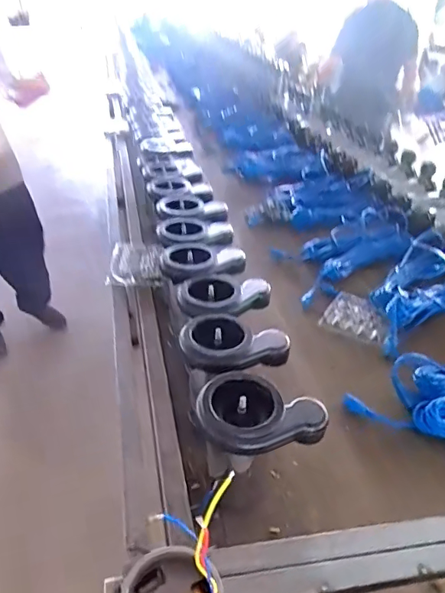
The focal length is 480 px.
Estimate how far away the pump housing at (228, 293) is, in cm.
88.2
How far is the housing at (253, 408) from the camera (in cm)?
64.5
